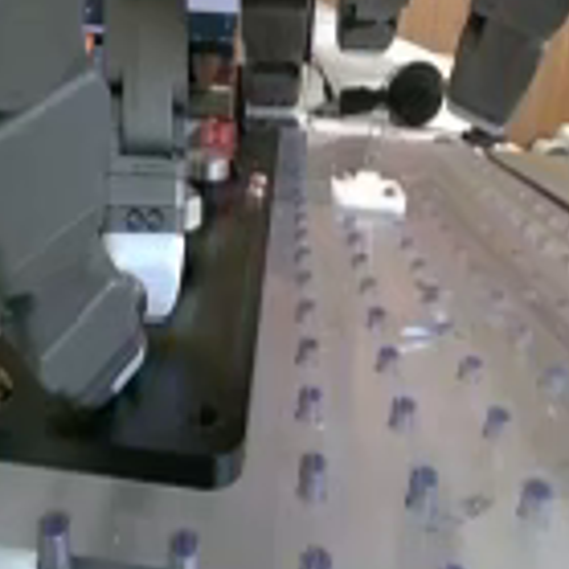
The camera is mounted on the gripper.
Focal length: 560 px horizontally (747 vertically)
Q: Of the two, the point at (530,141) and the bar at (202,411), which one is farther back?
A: The point at (530,141).
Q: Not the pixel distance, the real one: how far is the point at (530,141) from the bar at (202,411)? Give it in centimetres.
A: 295.9 centimetres.
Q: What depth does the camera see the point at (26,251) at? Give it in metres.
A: 0.075 metres.
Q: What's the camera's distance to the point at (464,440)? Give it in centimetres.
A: 14.4 centimetres.
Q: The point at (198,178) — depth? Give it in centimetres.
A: 26.6 centimetres.
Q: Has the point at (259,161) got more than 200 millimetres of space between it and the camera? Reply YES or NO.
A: YES.
